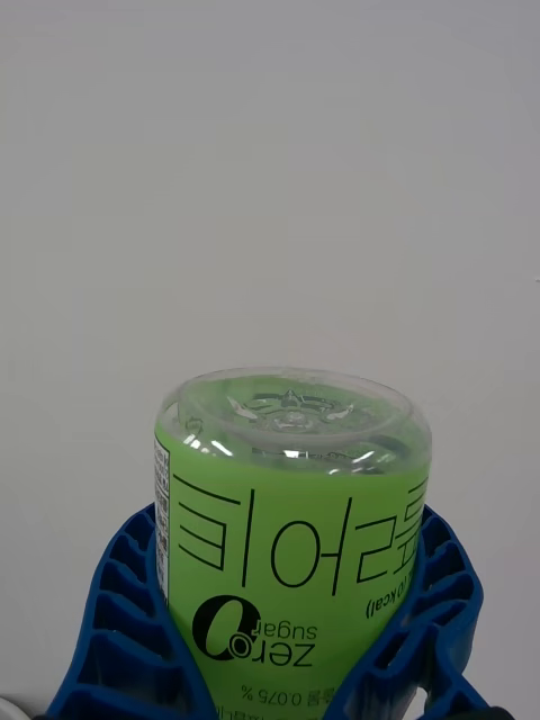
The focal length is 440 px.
Input: How far off is point (494, 466) from whoever took this picture?
A) 125 mm
B) 570 mm
C) 267 mm
Output: C
Input: How far off is point (456, 458) from whoever took this picture?
A) 122 mm
B) 268 mm
Output: B
Input: How far off is point (116, 384) from whoever took this picture?
A) 271 mm
B) 412 mm
Output: A
Input: How far off is point (189, 0) from whoever took this picture?
A) 255 mm
B) 179 mm
C) 126 mm
D) 362 mm
Output: A
Input: How far off is point (99, 475) from whoever took this picture?
A) 276 mm
B) 417 mm
Output: A
